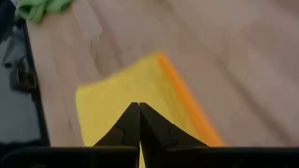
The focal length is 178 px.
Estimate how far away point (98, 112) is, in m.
0.311
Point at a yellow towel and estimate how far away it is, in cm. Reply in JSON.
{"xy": [114, 97], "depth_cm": 31.0}
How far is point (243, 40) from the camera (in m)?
0.263
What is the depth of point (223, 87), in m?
0.252
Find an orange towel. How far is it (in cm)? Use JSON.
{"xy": [186, 100], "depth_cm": 26.4}
